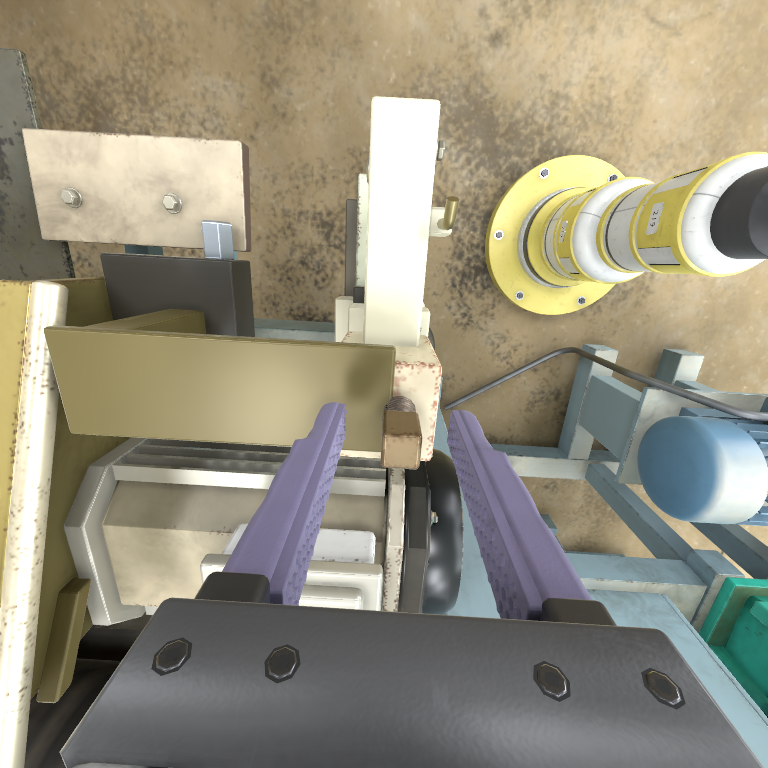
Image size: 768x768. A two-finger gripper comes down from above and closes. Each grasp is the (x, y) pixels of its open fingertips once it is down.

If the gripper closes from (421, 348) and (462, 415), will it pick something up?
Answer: No

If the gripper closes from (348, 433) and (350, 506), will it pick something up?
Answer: No

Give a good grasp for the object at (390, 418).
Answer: [[360, 419], [439, 422]]

